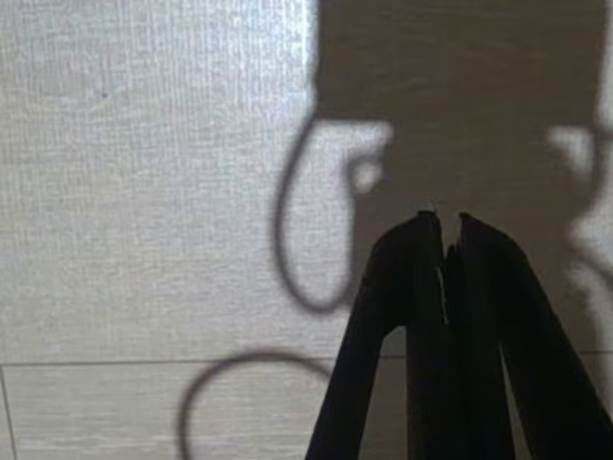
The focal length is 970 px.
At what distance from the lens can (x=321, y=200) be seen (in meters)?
0.469

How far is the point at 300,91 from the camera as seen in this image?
0.455m

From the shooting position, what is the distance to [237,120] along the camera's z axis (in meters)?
0.461

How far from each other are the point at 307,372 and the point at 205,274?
72mm

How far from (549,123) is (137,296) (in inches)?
8.56

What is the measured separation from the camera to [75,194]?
0.477 m

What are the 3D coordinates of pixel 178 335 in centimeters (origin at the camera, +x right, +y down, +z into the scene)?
(-6.4, 5.3, 49.4)

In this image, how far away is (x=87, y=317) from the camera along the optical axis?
0.495m

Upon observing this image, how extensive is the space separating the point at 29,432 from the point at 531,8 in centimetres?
33.2

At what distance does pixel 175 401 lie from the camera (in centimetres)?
50.4

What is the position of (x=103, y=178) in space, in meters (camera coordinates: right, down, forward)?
(-0.096, -0.024, 0.474)

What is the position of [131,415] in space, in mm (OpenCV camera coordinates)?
(-90, 97, 508)

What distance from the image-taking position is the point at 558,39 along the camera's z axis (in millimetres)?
439

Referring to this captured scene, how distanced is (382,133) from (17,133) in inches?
6.82

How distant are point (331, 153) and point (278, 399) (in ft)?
0.431

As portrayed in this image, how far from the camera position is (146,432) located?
1.675 feet

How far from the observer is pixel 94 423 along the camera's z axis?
1.678 ft
